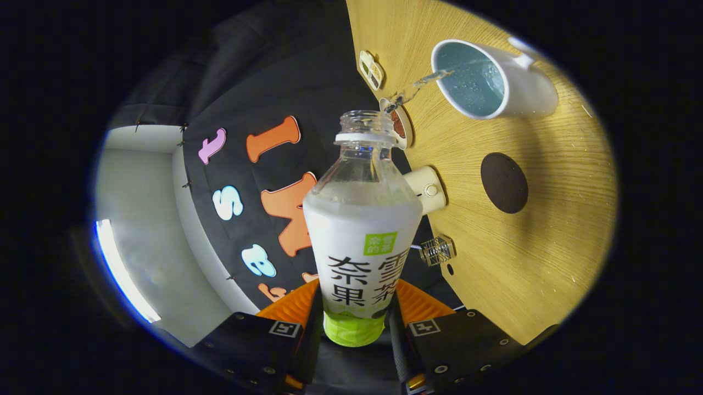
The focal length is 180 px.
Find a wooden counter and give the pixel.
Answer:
[548, 241]

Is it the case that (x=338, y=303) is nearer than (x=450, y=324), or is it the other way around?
(x=450, y=324)

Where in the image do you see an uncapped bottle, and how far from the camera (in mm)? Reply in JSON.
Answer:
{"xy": [359, 219], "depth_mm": 68}

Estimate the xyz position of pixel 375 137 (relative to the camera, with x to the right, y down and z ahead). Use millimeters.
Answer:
(9, -35, 77)

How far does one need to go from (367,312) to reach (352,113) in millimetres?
132

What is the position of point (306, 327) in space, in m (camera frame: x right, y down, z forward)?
(-0.026, 0.075, 0.071)

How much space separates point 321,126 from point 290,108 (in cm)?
21.0

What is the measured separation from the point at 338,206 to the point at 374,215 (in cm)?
1.5

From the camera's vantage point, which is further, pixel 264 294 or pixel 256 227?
pixel 264 294

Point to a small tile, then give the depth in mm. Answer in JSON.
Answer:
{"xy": [370, 70], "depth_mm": 378}

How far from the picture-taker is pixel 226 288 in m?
1.172

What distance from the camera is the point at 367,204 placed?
70 mm

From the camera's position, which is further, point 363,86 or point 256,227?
point 256,227

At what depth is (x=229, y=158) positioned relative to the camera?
0.786 m

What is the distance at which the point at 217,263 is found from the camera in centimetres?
110.5

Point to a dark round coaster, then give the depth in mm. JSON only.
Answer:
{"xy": [503, 183], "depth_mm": 188}

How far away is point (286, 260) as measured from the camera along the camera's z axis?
84.5 centimetres

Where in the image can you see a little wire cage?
(437, 251)

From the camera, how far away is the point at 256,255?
89.0 cm

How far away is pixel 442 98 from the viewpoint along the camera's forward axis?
0.240 metres

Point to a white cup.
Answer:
[492, 80]

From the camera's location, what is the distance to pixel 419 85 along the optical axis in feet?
0.917

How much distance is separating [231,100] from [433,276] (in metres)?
1.637
